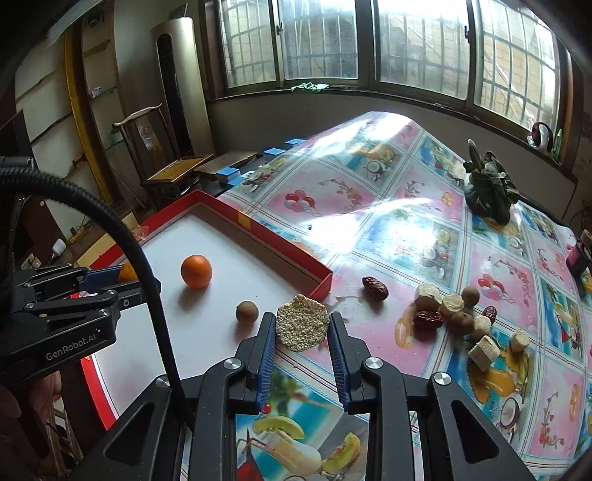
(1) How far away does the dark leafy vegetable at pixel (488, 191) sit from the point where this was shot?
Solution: 0.30m.
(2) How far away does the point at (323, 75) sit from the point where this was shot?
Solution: 1.17m.
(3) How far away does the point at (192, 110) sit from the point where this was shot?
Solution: 1.34m.
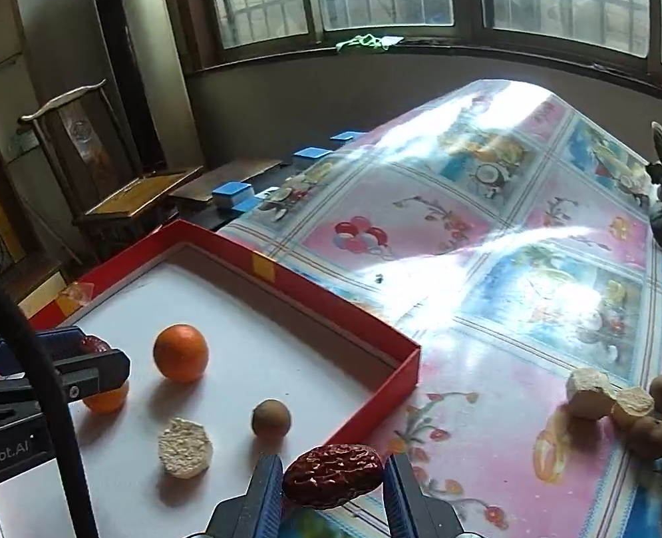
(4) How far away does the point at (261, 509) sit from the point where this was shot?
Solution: 0.08m.
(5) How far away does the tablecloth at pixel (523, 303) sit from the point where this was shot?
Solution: 0.27m.
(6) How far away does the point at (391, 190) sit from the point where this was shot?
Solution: 0.38m.
